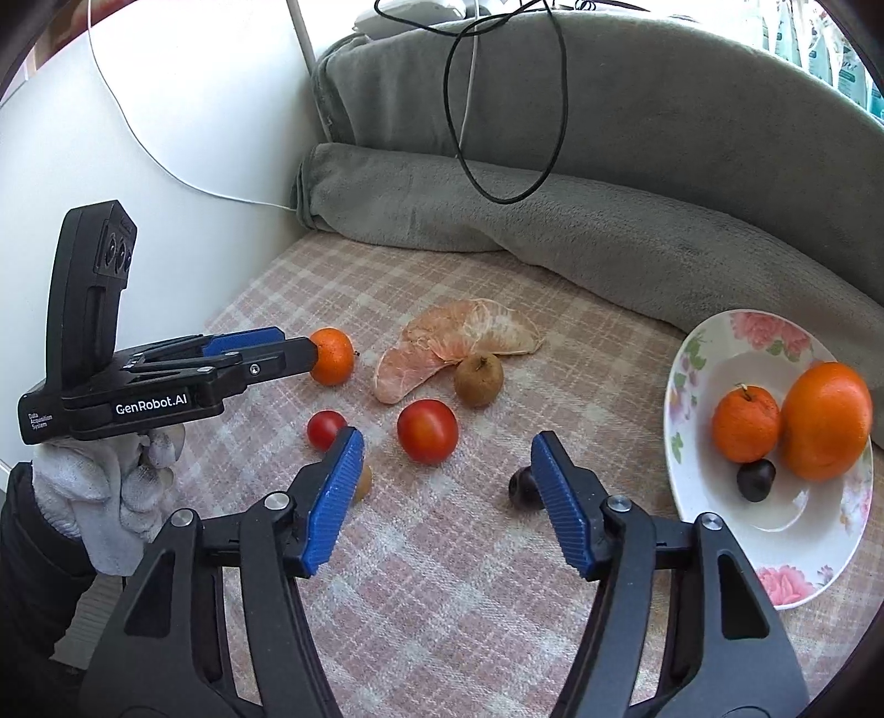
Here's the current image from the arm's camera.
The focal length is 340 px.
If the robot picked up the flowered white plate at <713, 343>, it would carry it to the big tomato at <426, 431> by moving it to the left in the frame.
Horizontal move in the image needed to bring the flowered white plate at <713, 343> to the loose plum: left.
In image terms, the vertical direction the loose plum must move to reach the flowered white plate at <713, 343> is up.
